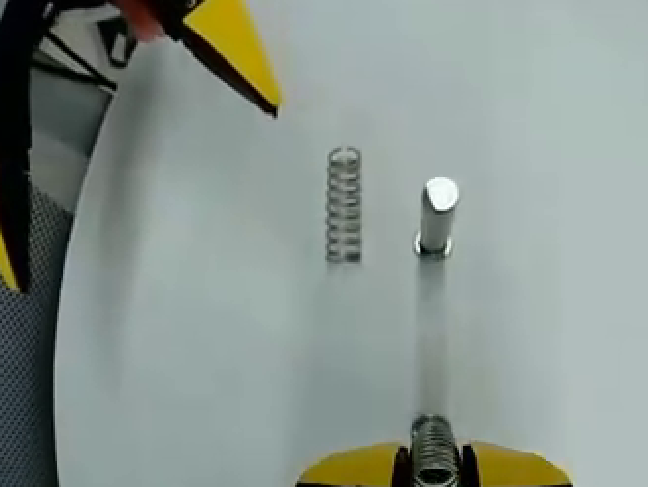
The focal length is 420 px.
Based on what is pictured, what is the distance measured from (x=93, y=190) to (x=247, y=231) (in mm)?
120

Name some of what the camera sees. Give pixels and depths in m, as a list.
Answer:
- held spring (434, 480): 0.100 m

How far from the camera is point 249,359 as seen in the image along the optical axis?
0.593ft

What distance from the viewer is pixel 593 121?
0.182 meters

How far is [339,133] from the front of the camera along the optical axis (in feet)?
0.680

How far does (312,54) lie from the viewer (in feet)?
0.751

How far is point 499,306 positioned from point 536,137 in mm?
90

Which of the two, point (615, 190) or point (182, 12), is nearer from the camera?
point (182, 12)

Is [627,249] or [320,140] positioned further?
[320,140]

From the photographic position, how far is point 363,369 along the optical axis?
0.554 ft

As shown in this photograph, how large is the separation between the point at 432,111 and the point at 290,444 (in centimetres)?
17.3

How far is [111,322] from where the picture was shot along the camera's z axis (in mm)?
203

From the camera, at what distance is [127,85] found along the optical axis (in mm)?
259

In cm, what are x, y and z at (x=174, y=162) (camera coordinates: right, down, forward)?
(-8.6, -4.5, 22.5)

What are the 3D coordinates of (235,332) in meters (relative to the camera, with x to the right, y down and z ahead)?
(-0.042, 0.039, 0.186)

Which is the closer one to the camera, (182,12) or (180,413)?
(182,12)

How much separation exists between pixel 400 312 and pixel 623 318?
10.3cm

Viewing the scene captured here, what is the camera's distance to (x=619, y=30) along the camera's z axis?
0.199m
